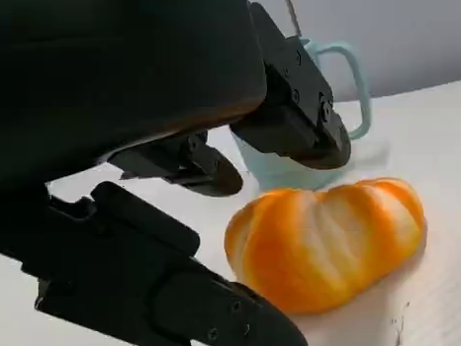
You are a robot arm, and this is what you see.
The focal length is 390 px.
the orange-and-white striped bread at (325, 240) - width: 0.057 m
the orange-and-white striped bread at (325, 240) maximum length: 0.099 m
